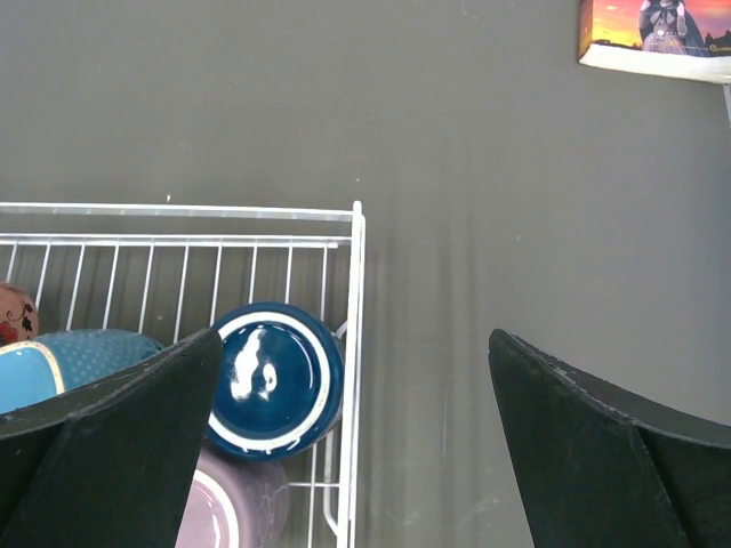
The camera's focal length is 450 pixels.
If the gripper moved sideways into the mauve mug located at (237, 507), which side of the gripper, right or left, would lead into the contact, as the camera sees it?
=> left
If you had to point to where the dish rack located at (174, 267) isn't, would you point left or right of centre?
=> right
